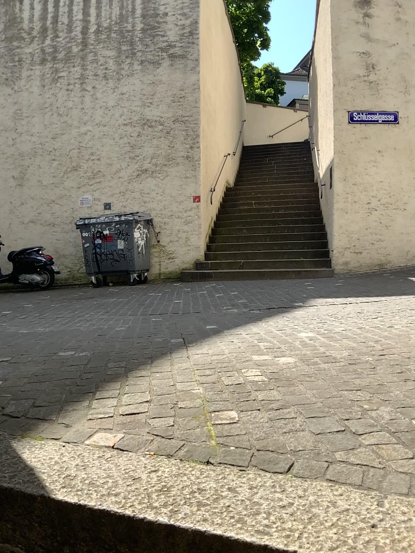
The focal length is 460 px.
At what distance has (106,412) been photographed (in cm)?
173

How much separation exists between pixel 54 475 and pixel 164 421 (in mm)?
441

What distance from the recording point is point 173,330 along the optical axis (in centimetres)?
327

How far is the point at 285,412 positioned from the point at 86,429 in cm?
70

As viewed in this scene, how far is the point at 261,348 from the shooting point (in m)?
2.60

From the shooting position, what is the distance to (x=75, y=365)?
2.39 metres

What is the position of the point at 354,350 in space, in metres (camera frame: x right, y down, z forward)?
(0.78, 0.40, 2.47)

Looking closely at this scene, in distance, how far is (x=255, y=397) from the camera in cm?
181

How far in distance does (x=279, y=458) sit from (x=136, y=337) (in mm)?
1913

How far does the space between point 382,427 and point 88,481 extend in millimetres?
917

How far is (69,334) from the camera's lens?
3250 millimetres

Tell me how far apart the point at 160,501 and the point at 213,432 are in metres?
0.42

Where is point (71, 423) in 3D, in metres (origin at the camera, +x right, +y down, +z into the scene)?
(-0.49, 0.53, 1.64)

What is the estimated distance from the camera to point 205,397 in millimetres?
1832

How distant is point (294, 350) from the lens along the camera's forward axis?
8.30 ft

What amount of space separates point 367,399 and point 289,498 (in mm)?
740

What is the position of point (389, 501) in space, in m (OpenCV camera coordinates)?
(0.42, 0.53, 1.08)

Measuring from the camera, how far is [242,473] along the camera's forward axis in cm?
125
